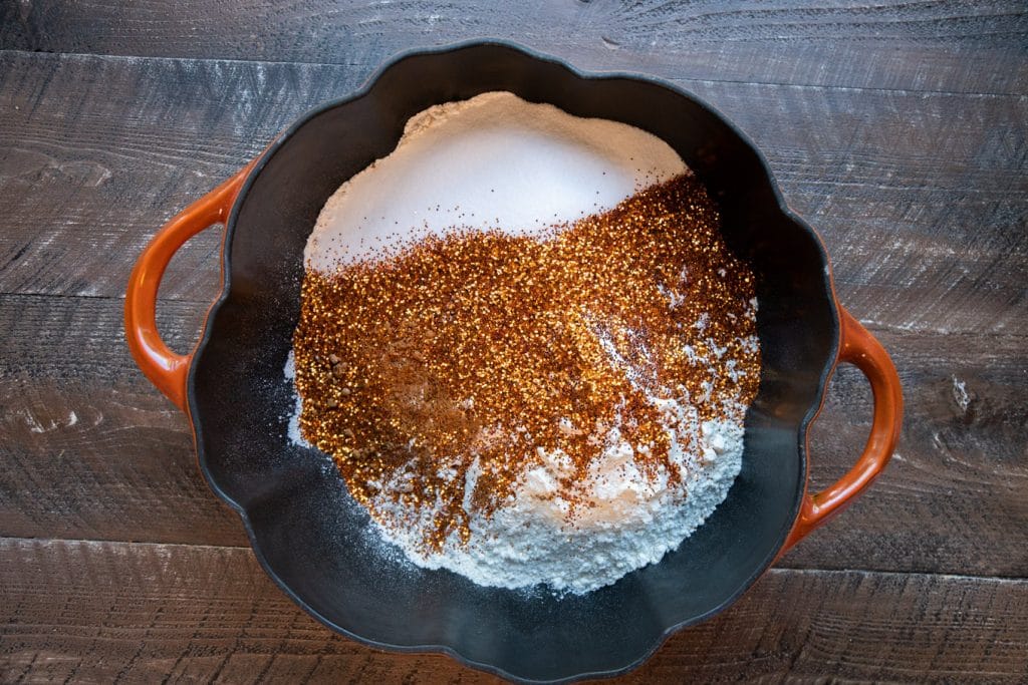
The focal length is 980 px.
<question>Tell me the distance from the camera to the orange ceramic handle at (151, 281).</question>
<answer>37.6 centimetres</answer>
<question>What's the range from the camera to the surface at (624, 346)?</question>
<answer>42.3 centimetres</answer>
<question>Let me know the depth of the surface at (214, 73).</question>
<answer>45.0 centimetres</answer>
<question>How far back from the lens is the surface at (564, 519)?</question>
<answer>42.4 centimetres</answer>
